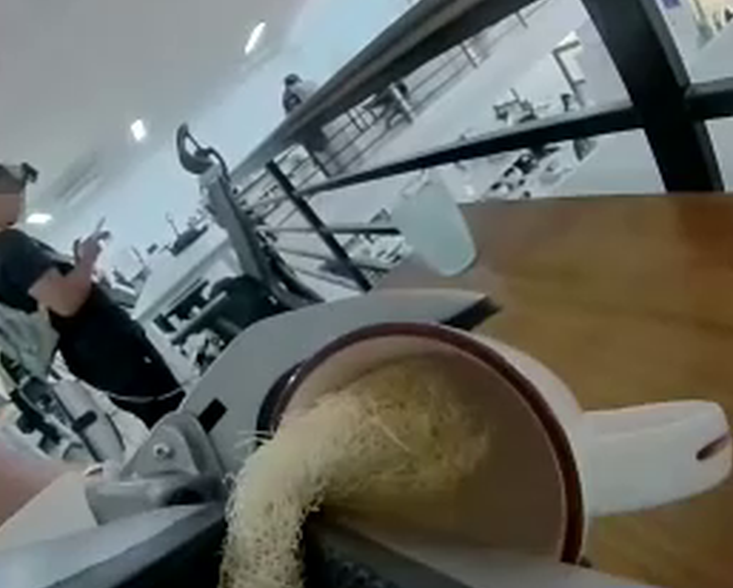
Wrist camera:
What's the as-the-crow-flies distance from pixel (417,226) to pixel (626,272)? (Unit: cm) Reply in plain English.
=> Around 24.1 centimetres.
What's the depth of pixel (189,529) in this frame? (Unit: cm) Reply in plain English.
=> It's 8.0 centimetres away.
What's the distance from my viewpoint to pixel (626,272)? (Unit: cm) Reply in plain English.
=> The camera is 37.4 centimetres from pixel (626,272).
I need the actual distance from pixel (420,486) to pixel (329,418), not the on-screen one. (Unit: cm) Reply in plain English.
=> Roughly 2.9 centimetres.
